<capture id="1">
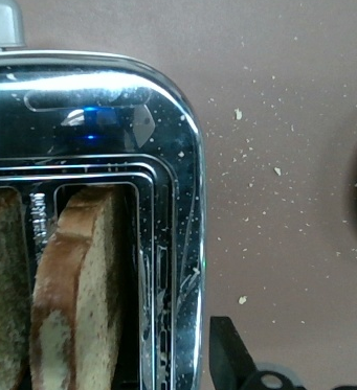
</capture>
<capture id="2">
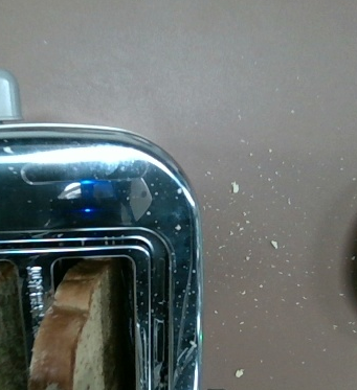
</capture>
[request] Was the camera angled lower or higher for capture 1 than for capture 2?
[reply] lower
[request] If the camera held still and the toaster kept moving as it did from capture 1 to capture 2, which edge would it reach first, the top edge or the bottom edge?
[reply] the bottom edge
